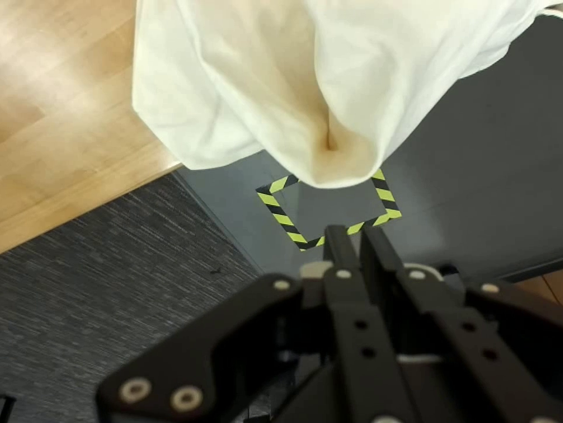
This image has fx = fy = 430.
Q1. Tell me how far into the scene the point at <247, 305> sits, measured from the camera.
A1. Its depth is about 0.11 m.

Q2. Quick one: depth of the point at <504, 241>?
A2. Close to 1.96 m.

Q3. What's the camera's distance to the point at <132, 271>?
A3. Estimated at 2.16 m.

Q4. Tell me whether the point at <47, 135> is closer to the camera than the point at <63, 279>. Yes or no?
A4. Yes.

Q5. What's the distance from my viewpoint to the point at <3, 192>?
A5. Approximately 0.40 m.

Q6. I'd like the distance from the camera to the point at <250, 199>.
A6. Close to 1.88 m.

